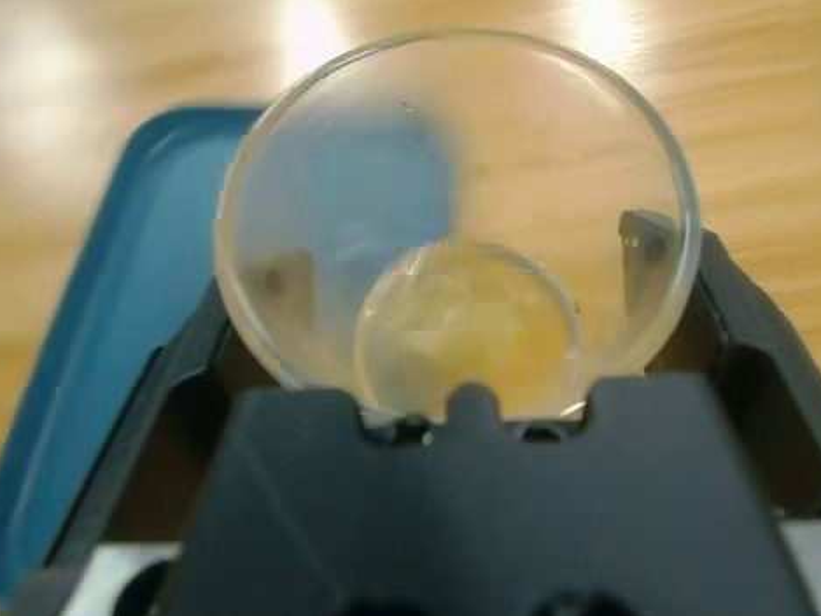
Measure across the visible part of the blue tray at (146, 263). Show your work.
True size: about 23.0 cm
Edge pixels: (3, 603), (211, 109)
Size in pixels = sqrt((211 - 3)^2 + (603 - 109)^2) = 536 px
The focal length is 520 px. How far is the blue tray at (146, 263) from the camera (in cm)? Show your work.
Depth = focal length * true size / size in pixels = 520 * 23.0 / 536 = 22.3 cm
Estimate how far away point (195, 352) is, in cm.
8.3
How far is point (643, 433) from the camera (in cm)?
5.2
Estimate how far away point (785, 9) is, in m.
0.289
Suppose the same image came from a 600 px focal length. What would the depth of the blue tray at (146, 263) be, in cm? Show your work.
Depth = focal length * true size / size in pixels = 600 * 23.0 / 536 = 25.7 cm
